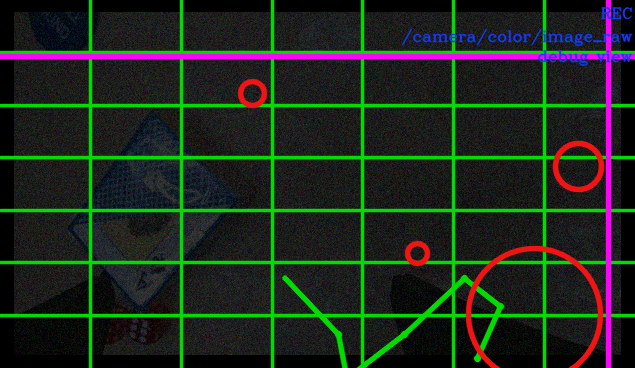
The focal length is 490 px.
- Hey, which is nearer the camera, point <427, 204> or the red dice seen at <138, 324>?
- point <427, 204>
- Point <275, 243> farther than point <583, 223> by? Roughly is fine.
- 38 millimeters
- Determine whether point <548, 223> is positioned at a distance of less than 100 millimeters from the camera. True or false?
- false
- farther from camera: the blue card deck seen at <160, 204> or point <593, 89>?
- the blue card deck seen at <160, 204>
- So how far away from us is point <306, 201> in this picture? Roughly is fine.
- 244 millimeters
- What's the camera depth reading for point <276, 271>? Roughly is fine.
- 254 millimeters
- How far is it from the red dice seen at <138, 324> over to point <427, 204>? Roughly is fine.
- 167 millimeters
